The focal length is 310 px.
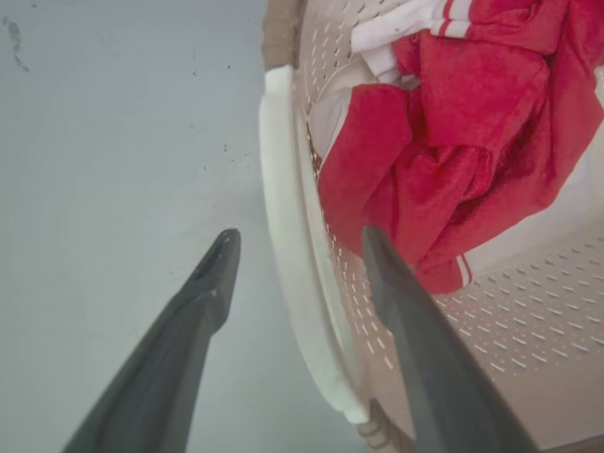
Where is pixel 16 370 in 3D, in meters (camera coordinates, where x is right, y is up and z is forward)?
(-0.279, -0.141, 0.297)

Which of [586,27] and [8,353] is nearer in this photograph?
[586,27]

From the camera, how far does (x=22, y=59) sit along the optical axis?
10.09 inches

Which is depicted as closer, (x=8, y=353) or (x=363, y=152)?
(x=363, y=152)

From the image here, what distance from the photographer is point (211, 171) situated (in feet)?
0.885

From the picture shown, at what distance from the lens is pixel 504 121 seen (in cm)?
17.6

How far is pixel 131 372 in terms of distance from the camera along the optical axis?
62 mm

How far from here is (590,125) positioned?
0.178 meters

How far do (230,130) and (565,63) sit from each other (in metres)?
0.235

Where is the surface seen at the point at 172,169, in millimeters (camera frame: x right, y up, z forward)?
(-113, 50, 271)

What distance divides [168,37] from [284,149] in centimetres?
22.3

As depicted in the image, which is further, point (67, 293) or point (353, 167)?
point (67, 293)

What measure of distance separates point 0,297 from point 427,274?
15.64 inches

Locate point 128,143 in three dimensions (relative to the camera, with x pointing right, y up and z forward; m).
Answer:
(-0.152, 0.073, 0.268)

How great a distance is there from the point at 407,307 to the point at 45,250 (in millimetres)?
337

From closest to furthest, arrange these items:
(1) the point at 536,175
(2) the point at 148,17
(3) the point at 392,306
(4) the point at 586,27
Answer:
(3) the point at 392,306 < (4) the point at 586,27 < (1) the point at 536,175 < (2) the point at 148,17

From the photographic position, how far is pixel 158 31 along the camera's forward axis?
248 mm

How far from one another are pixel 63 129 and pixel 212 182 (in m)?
0.140

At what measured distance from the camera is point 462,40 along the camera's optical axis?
17.3 cm

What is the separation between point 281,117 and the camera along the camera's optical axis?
10.4 centimetres

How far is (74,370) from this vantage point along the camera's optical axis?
0.953ft

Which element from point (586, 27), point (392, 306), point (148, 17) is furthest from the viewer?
point (148, 17)

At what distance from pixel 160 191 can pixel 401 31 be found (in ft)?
0.742
